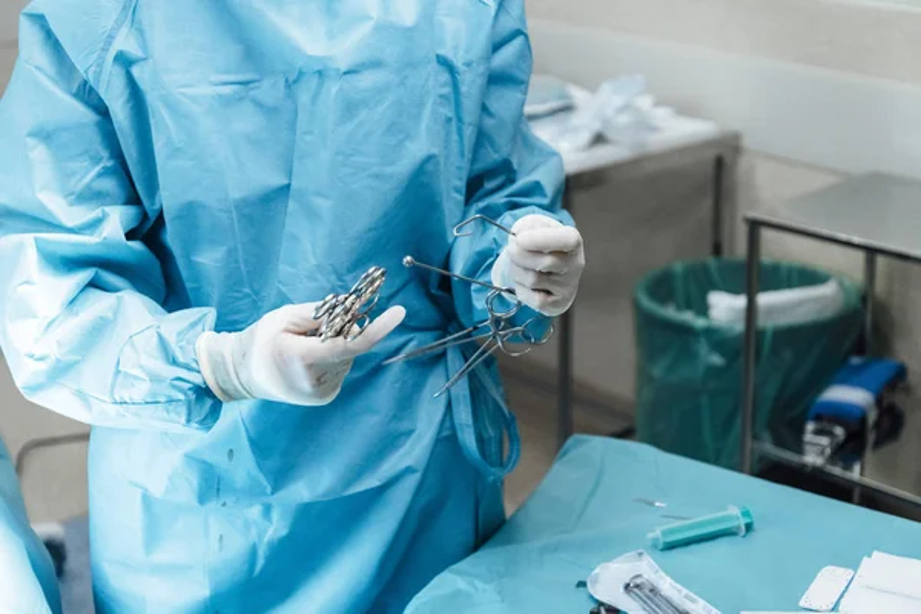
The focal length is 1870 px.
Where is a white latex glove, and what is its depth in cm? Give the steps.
Position in the image: (286, 358)
Endpoints: (201, 372), (401, 321)
Apparent size = √((401 - 201)² + (372 - 321)²) = 206 px
Physical size ≈ 20.4 cm
Depth = focal length × physical size / apparent size = 1870 × 20.4 / 206 = 185.2 cm
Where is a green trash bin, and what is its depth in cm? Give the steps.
Position in the image: (716, 359)
Endpoints: (637, 386), (861, 320)
Apparent size = √((861 - 637)² + (386 - 320)²) = 234 px
Physical size ≈ 39.8 cm
Depth = focal length × physical size / apparent size = 1870 × 39.8 / 234 = 318.1 cm
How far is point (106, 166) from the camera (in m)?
1.991
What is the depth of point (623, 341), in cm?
377.9
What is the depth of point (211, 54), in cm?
198.7
